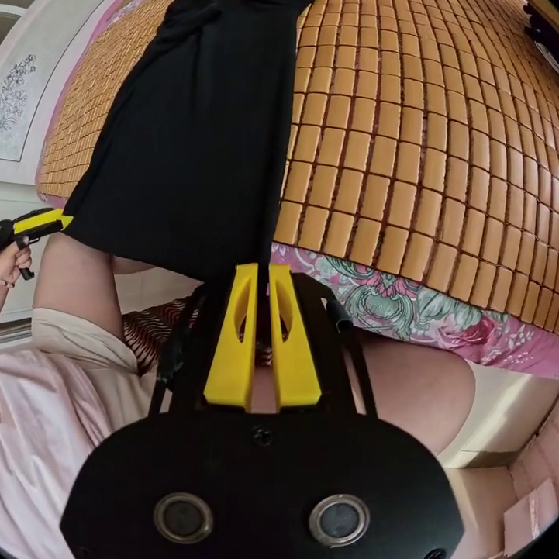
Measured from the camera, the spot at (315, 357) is 7.2 cm away.
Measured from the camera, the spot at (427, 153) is 13.6 cm away.
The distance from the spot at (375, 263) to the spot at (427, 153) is 10.5 cm.
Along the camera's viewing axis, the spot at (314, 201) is 17.7 cm out.
